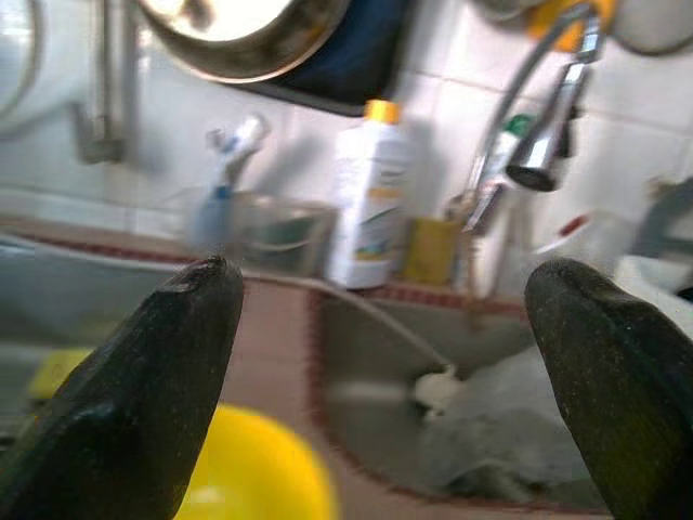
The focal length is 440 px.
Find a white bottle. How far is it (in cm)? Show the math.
Pixel: (369, 206)
Endpoints: (360, 288), (379, 100)
Size in the image = √((379 − 360)² + (288 − 100)²) = 189 px
Real size ≈ 22.9 cm
Depth = focal length × real size ÷ size in the image = 440 × 22.9 ÷ 189 = 53.3 cm
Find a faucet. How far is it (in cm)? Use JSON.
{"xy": [541, 130], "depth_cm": 38.4}
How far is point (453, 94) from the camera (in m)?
0.583
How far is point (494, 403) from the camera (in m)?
0.511
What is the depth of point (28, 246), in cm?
49.9
